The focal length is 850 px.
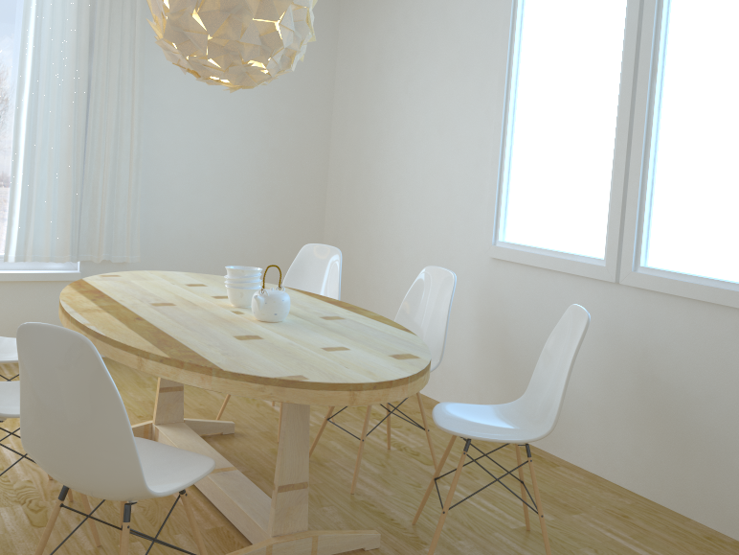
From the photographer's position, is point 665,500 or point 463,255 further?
point 463,255

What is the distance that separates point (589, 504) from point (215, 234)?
3.14 metres

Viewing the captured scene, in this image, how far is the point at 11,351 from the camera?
3.63 m

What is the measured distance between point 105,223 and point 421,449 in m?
2.44

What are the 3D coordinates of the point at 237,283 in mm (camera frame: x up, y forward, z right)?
(-21, 3415, -525)

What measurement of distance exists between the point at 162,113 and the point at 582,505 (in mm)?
3501

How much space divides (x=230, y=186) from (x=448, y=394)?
2.07 m

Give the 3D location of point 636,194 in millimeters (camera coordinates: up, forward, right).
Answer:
(364, 3668, 1168)

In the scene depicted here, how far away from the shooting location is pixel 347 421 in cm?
451

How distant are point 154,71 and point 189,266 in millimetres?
1295

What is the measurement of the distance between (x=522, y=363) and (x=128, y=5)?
320cm

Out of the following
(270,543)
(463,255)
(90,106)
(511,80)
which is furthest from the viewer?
(90,106)

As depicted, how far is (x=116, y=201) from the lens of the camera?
17.4 feet

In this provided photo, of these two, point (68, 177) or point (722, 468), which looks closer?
point (722, 468)

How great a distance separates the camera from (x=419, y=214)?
5.15 metres

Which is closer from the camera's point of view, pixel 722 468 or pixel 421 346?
pixel 421 346

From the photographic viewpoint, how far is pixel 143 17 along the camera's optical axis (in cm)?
519

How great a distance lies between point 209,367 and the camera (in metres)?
2.49

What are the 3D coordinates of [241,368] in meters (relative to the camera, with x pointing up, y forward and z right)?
(-0.26, 2.50, -0.37)

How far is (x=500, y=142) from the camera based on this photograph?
4.43 meters

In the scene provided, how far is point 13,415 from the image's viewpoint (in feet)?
8.98

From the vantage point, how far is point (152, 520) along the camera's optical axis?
3.18 meters

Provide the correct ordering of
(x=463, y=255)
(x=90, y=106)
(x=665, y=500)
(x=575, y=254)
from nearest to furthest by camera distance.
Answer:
(x=665, y=500), (x=575, y=254), (x=463, y=255), (x=90, y=106)
